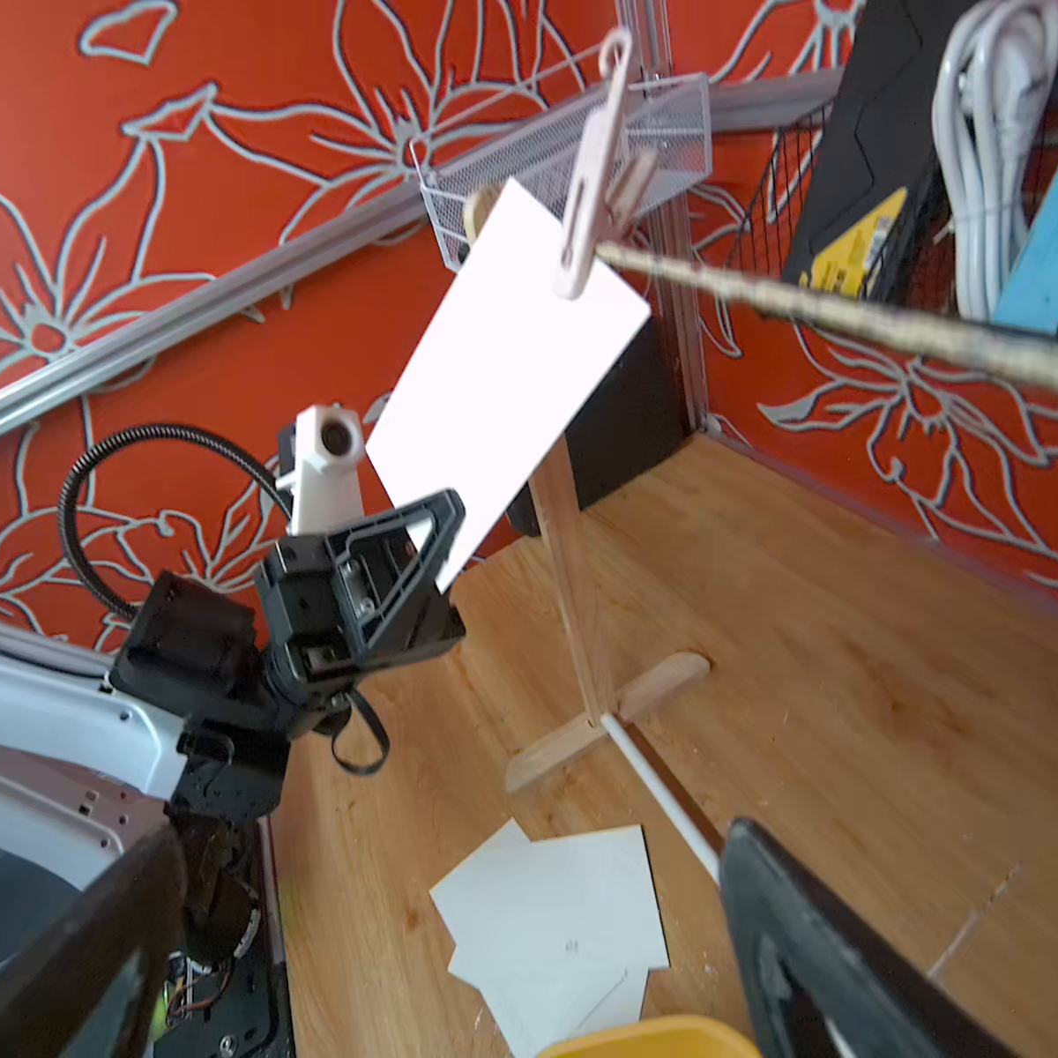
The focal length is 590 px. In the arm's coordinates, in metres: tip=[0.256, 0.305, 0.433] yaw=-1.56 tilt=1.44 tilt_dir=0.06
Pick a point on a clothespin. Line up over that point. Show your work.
Clothespin: at (605, 204)
Going straight down, the gripper lands: below the image
Gap right in the image ≈ 0.068 m
Gap up in the image ≈ 0.184 m
Image right, in the arm's axes = (cos(yaw), sin(yaw)) = (cos(-1.56), sin(-1.56)) = (0.011, -1.000)
Image up, in the arm's axes = (-sin(yaw), cos(yaw)) = (1.000, 0.011)
Move = gap right × image right + gap up × image up = 0.068 × (0.011, -1.000) + 0.184 × (1.000, 0.011) = (0.185, -0.066) m
Goal = tip + move = (0.256, 0.305) + (0.185, -0.066) = (0.441, 0.239) m
Length of the move = √(0.185² + (-0.066)²) = 0.196 m
Lined up before moving (within 0.02 m)? 0.196 ≥ 0.02, so no
